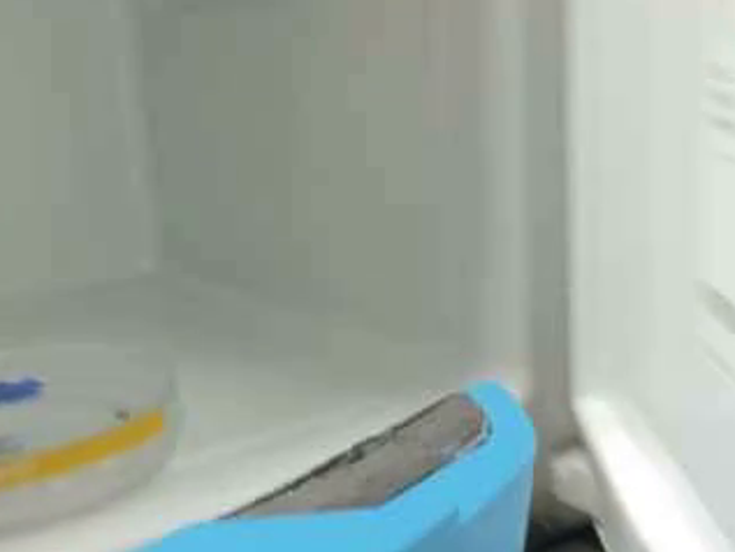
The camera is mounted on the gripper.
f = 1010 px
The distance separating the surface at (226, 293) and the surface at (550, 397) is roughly 0.192 m.
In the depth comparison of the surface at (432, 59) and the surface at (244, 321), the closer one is the surface at (432, 59).
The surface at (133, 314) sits 0.442 m from the camera.
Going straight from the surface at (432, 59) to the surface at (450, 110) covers 0.018 m.
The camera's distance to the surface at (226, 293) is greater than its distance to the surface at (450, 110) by 0.142 m.
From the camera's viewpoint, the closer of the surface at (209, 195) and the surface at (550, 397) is the surface at (550, 397).
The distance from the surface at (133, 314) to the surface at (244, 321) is 0.056 m.
